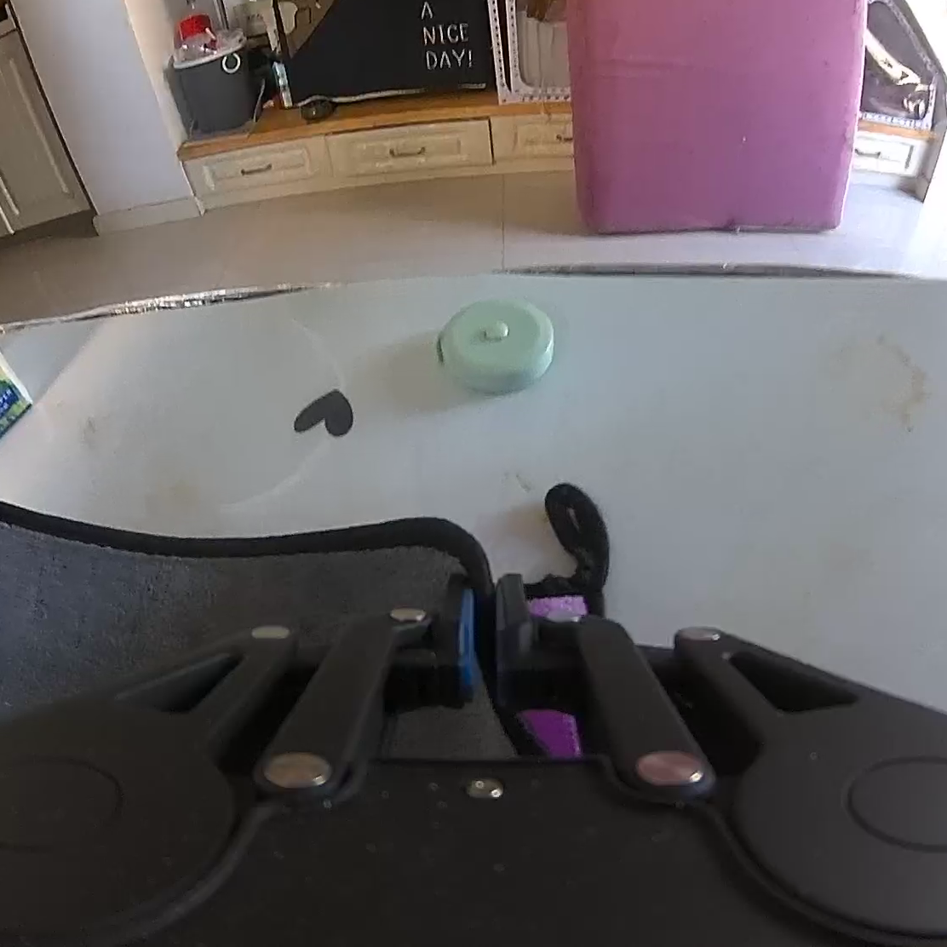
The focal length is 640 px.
**If you need the longer item, which of the round mint-green tape measure or the pink cushion at (x=714, y=96) should you not choose? Answer in JSON.**
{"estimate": "the round mint-green tape measure"}

**Would it be wrong to call the pink cushion at (x=714, y=96) the larger one compared with the round mint-green tape measure? Answer in JSON.**
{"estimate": "no"}

**If one sentence says the pink cushion at (x=714, y=96) is not left of centre and another says the pink cushion at (x=714, y=96) is not right of centre, which sentence is correct, the second or the first? Answer in JSON.**
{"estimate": "the first"}

**Where would the pink cushion at (x=714, y=96) land, bottom or top, once the image is given a quarter-turn counterclockwise? Answer in JSON.**
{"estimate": "top"}

